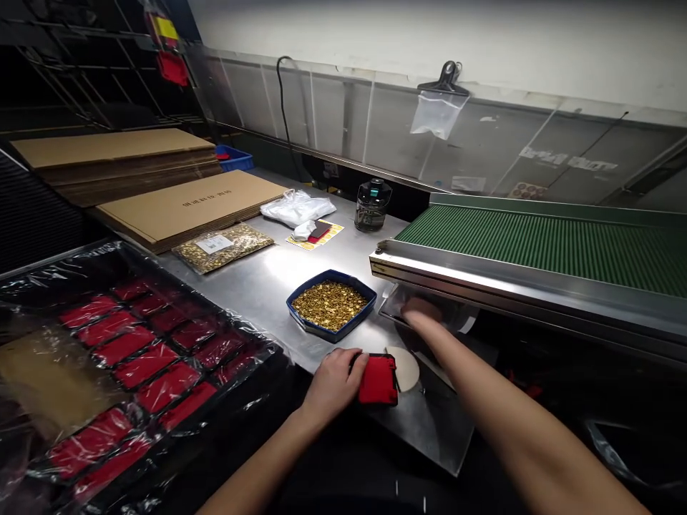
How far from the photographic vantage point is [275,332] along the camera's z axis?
0.499 m

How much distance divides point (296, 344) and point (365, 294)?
0.207 meters

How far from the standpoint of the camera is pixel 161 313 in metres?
0.570

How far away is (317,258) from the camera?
0.682 m

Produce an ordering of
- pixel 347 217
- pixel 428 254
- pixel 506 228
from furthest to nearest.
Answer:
pixel 347 217
pixel 506 228
pixel 428 254

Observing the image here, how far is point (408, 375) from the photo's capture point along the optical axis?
43.0 centimetres

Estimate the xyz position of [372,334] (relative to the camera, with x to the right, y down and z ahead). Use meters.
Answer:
(0.069, 0.236, 0.511)

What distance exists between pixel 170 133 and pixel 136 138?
0.389 ft

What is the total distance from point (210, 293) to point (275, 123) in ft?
2.772

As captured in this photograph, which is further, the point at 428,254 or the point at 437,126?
the point at 437,126

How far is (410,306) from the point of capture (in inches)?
18.05

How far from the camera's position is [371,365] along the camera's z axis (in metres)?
0.406

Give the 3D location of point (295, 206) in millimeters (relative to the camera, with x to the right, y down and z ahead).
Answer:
(-171, -245, 815)

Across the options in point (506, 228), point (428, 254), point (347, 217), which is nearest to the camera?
point (428, 254)

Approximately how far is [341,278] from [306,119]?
0.775 meters

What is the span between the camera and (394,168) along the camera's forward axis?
2.354 feet

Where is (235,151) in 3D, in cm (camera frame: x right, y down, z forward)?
(-53.8, -70.9, 116.4)

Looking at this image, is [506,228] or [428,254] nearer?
[428,254]

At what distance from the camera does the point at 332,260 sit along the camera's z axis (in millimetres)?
674

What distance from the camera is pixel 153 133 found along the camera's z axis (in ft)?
3.069

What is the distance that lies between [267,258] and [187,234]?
265mm

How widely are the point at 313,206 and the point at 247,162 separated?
0.600m
